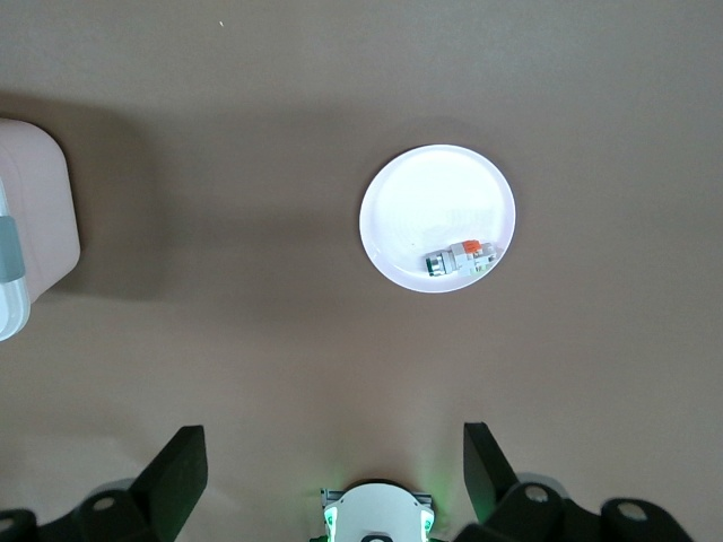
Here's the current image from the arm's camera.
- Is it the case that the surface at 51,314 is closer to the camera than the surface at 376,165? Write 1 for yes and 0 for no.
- 0
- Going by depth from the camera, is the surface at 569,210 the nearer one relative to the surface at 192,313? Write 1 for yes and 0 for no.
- 1
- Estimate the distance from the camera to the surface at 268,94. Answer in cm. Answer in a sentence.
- From the viewpoint of this photo, the surface at 268,94 is 48.8cm away.
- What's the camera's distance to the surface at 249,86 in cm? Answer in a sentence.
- The surface at 249,86 sits 48.6cm from the camera.
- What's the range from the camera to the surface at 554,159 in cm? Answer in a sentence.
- The distance from the camera to the surface at 554,159 comes out to 50.2cm.
